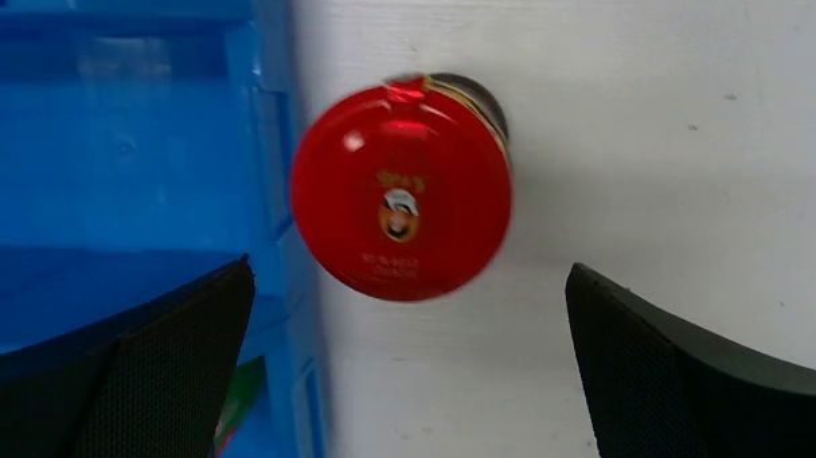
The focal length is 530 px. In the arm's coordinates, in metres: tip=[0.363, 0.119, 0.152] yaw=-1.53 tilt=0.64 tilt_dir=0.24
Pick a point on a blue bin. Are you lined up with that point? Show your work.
Blue bin: pixel (151, 128)
Where the gripper would land if it went straight down: (412, 262)
Offset right in the image ~ -0.176 m
Offset up in the image ~ 0.023 m
Image right, in the arm's axes = (cos(yaw), sin(yaw)) = (cos(-1.53), sin(-1.53)) = (0.041, -0.999)
Image up, in the arm's axes = (-sin(yaw), cos(yaw)) = (0.999, 0.041)
Move = offset right * image right + offset up * image up = -0.176 * (0.041, -0.999) + 0.023 * (0.999, 0.041) = (0.016, 0.177) m
Target = tip + move = (0.363, 0.119) + (0.016, 0.177) = (0.379, 0.296) m
Distance to move = sqrt(0.016**2 + 0.177**2) = 0.178 m
Lined up (within 0.02 m)? 0.178 >= 0.02, so no
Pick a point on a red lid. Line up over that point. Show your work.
Red lid: pixel (401, 175)
Where the gripper would land if it went straight down: (412, 262)
Offset right in the image ~ -0.003 m
Offset up in the image ~ 0.026 m
Image right, in the arm's axes = (cos(yaw), sin(yaw)) = (cos(-1.53), sin(-1.53)) = (0.041, -0.999)
Image up, in the arm's axes = (-sin(yaw), cos(yaw)) = (0.999, 0.041)
Move = offset right * image right + offset up * image up = -0.003 * (0.041, -0.999) + 0.026 * (0.999, 0.041) = (0.026, 0.004) m
Target = tip + move = (0.363, 0.119) + (0.026, 0.004) = (0.389, 0.123) m
Distance to move = sqrt(0.026**2 + 0.004**2) = 0.026 m
Lined up to begin with (within 0.02 m)? 0.026 >= 0.02, so no
